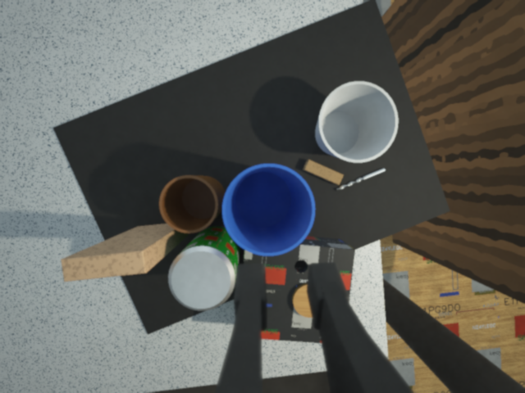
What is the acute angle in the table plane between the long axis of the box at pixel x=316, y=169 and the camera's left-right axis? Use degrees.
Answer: 23°.
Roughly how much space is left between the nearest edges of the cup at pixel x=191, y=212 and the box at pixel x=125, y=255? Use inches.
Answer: 0.4 inches.
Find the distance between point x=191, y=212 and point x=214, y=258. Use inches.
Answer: 5.0 inches.
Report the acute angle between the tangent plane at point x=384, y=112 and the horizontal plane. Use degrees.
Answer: 80°.
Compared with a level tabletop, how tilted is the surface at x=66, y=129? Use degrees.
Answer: 0°.
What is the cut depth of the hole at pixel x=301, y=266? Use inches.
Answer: 0.6 inches.
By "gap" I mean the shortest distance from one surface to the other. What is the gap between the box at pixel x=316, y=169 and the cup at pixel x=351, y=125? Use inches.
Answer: 0.7 inches.
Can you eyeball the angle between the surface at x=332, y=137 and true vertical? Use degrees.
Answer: 90°.
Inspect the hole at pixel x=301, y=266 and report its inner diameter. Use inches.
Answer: 0.6 inches.
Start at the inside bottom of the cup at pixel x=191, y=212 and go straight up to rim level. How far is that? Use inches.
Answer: 3.4 inches.
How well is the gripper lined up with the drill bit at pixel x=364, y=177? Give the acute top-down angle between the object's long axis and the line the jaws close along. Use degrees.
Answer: 22°.
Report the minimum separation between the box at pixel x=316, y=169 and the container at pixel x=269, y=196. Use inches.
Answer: 1.1 inches.
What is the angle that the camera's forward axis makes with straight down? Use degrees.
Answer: 4°.
